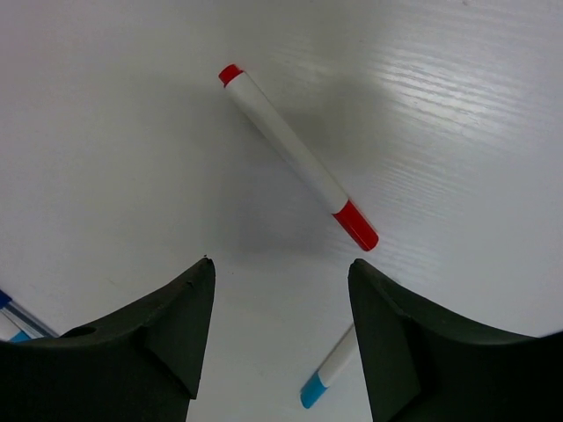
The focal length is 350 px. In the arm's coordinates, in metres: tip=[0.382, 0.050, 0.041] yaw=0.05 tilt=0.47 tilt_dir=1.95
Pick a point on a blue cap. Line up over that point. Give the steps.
Blue cap: pixel (313, 389)
Spot straight below the gripper: (298, 213)
Error right in the image ≈ 0.013 m
Error up in the image ≈ -0.140 m
Image right, in the arm's axes = (cos(yaw), sin(yaw)) = (cos(0.05), sin(0.05)) = (0.999, 0.050)
Image up, in the arm's axes = (-sin(yaw), cos(yaw)) = (-0.050, 0.999)
Move = error right × image right + error up × image up = 0.013 × (0.999, 0.050) + (-0.140) × (-0.050, 0.999) = (0.020, -0.139) m
Target = tip + move = (0.382, 0.050) + (0.020, -0.139) = (0.402, -0.089) m
Distance to move = √(0.020² + (-0.139)²) = 0.140 m
Lined up before moving (within 0.02 m)? 0.140 ≥ 0.02, so no
